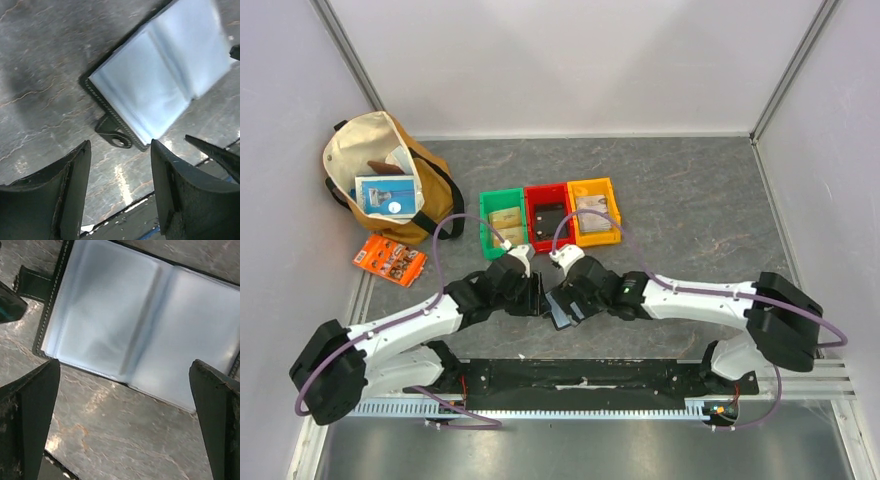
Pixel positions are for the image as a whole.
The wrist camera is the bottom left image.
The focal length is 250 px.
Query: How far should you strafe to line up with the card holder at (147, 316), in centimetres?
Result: To line the gripper up with the card holder at (147, 316), it needs to move 1.8 centimetres right.
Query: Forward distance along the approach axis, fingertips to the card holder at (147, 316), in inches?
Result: The along-axis distance from the fingertips to the card holder at (147, 316) works out to 1.8 inches.
